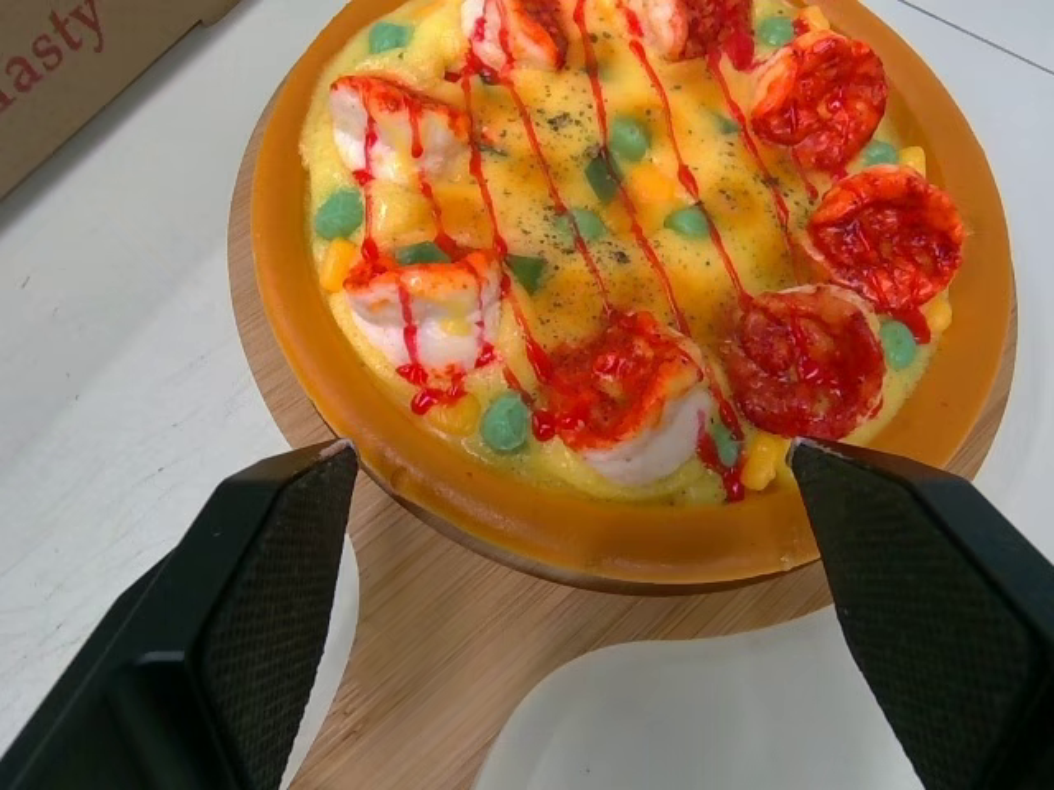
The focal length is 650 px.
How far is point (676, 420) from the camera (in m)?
0.120
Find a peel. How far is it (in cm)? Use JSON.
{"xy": [493, 657], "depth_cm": 12.9}
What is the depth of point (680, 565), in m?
0.118
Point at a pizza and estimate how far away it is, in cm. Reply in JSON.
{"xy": [626, 216], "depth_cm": 14.5}
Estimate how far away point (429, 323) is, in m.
0.123
